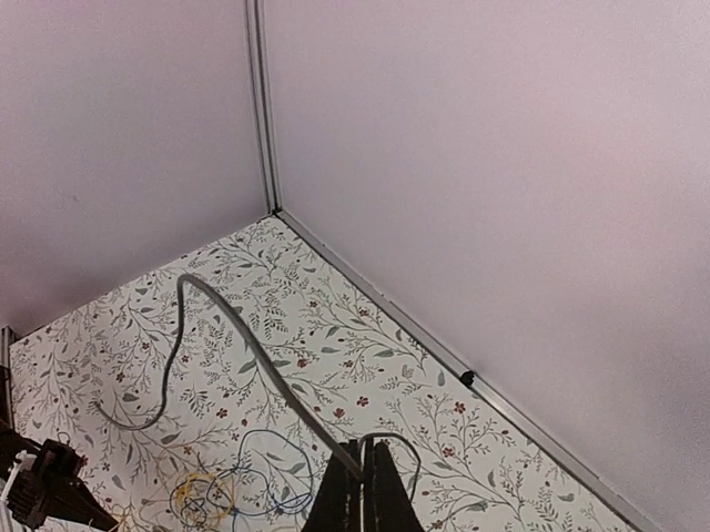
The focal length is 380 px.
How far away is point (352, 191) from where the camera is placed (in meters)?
0.651

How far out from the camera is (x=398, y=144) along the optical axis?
50.8cm

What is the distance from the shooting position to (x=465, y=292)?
528 mm

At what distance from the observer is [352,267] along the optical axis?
30.09 inches

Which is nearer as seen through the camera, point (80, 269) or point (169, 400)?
point (169, 400)

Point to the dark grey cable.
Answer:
(235, 319)

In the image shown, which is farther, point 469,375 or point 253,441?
point 469,375

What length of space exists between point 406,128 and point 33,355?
2.643ft

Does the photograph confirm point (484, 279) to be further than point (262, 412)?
No

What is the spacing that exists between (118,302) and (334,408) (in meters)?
0.497

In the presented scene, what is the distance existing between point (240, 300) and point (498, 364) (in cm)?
46.6

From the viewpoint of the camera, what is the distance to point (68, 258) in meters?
0.645

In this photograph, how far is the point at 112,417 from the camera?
486 millimetres

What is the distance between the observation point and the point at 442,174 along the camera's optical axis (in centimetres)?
46.8

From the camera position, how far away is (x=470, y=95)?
0.379 metres

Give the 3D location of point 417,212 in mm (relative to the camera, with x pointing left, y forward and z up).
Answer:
(-88, 539, 75)

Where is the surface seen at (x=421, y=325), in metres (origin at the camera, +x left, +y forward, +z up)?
(-0.114, 0.656, -0.108)

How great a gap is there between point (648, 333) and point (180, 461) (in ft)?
2.001
